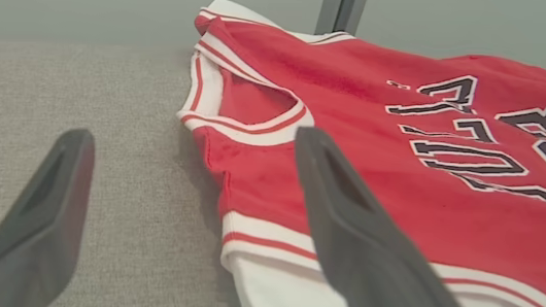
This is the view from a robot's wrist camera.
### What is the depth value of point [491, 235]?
Looks like 263 millimeters.

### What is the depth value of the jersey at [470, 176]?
Looks like 302 millimeters.

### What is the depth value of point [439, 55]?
Looks like 836 millimeters.

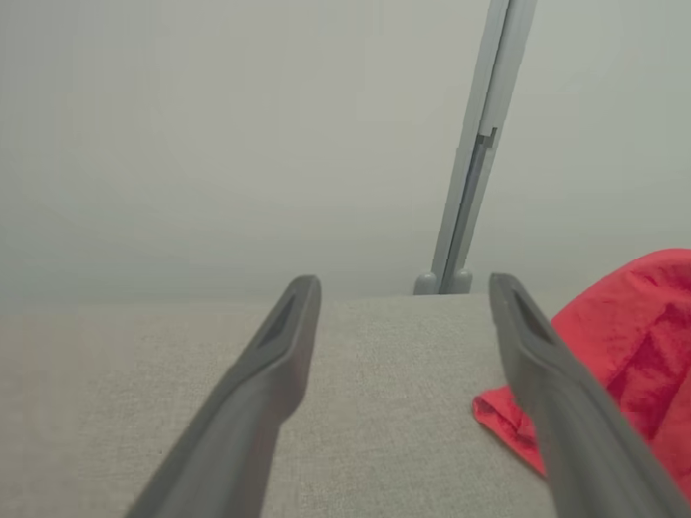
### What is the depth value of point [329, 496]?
Looks like 229 millimeters.

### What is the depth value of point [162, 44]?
Looks like 512 millimeters.

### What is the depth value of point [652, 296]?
Looks like 248 millimeters.

